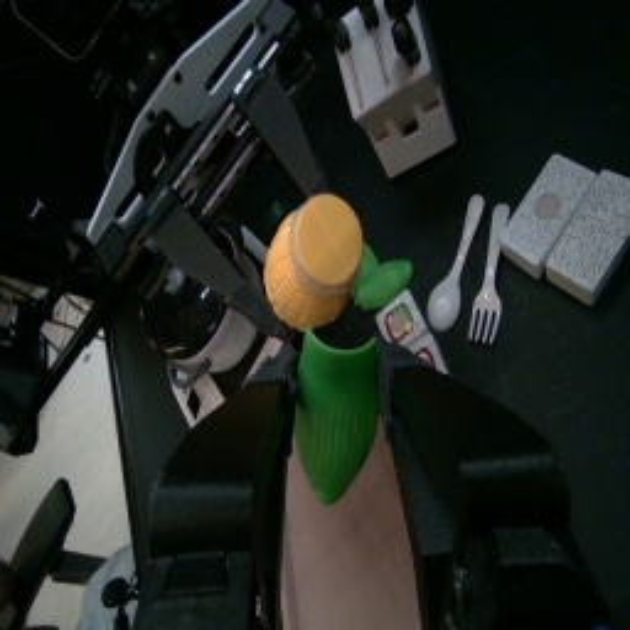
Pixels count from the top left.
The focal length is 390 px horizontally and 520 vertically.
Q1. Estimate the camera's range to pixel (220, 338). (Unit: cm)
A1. 38.7

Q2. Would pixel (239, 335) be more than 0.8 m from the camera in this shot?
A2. No

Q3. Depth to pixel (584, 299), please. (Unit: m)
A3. 0.292

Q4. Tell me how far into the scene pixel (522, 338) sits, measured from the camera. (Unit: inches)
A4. 12.3

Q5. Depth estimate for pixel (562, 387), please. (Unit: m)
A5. 0.288

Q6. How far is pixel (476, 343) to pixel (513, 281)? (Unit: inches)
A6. 2.0

